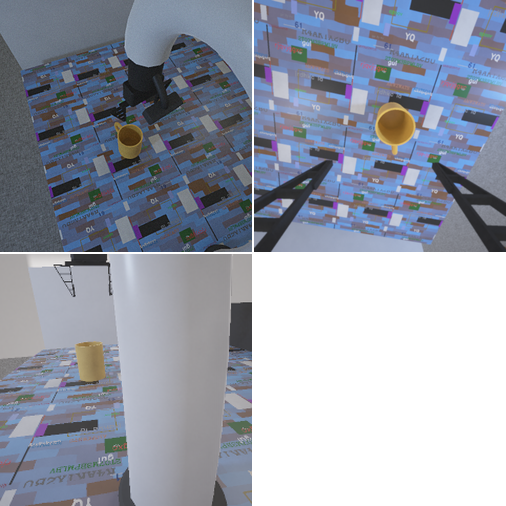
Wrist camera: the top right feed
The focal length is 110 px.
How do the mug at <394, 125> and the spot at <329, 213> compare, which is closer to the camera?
The mug at <394, 125>.

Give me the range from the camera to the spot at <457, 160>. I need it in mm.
307 mm.

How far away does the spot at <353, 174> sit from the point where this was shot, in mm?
329 mm.

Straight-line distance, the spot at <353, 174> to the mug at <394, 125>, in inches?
7.3 in.

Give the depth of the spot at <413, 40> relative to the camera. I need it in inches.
8.9 in.

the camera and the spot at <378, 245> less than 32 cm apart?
Nope.

